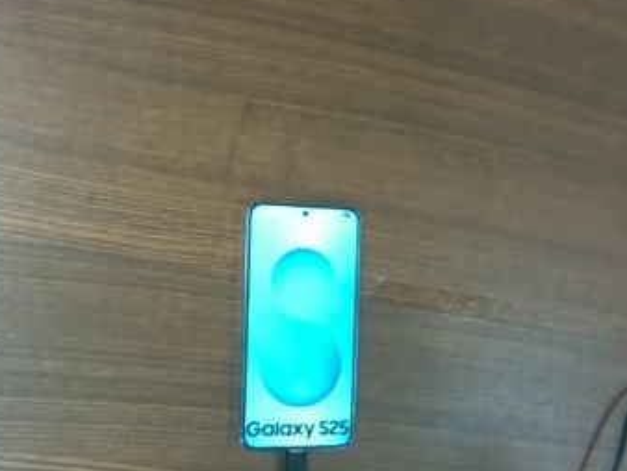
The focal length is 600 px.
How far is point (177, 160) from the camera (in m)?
0.346
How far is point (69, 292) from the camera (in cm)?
33.5
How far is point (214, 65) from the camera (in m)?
0.350
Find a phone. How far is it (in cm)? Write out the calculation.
Pixel: (301, 238)
Opposite edges: (298, 447), (304, 206)
Size in the image = √((304 - 298)² + (447 - 206)²) = 241 px
Actual size ≈ 14.3 cm
Distance = focal length × actual size / size in the image = 600 × 14.3 / 241 = 35.6 cm
